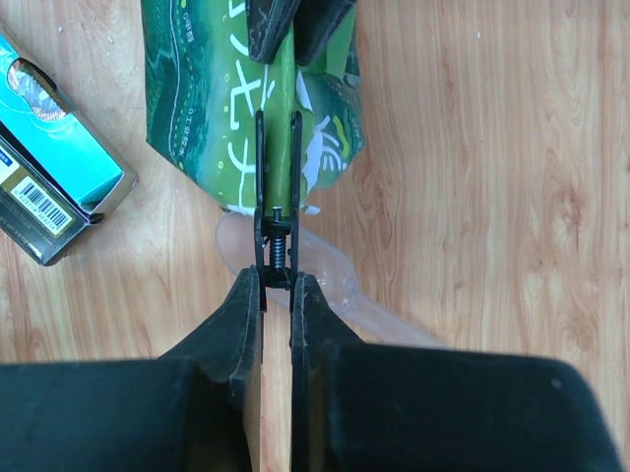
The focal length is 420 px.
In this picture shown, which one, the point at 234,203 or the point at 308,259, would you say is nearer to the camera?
the point at 234,203

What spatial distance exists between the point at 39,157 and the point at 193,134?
0.445ft

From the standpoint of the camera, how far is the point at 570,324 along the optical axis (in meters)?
0.419

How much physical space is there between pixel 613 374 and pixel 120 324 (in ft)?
1.518

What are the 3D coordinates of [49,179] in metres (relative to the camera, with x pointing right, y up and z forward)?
(-0.189, 0.040, 0.283)

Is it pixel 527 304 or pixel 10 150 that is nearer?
pixel 10 150

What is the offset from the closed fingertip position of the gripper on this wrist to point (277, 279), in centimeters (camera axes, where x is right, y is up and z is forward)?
(0.2, 0.2, -0.7)

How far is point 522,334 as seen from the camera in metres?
0.411

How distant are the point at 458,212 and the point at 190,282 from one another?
24.2cm

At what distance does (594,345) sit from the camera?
42.6 cm

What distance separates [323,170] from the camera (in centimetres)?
21.4

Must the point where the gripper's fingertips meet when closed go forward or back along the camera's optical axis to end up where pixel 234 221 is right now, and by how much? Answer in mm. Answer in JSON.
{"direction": "forward", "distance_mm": 201}

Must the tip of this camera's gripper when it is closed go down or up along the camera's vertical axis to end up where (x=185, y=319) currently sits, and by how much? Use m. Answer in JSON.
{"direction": "down", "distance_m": 0.054}

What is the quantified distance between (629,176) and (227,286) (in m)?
0.380

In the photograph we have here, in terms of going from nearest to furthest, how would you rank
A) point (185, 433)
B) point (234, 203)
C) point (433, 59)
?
point (185, 433), point (234, 203), point (433, 59)

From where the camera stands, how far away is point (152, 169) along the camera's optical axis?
0.333 m

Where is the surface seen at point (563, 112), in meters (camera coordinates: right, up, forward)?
(0.220, 0.110, 0.396)

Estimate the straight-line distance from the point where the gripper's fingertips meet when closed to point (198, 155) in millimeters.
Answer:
101

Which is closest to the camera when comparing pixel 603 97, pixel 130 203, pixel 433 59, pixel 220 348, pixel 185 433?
pixel 185 433

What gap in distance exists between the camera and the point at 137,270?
339mm

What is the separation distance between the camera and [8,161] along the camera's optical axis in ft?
0.904

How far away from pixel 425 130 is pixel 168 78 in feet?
0.739

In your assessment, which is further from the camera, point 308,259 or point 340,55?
point 308,259

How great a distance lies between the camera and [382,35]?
1.175ft

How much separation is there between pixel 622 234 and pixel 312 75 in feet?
1.191

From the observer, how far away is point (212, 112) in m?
0.207

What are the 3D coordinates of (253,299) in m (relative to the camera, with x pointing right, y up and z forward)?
(-0.017, -0.018, 0.116)
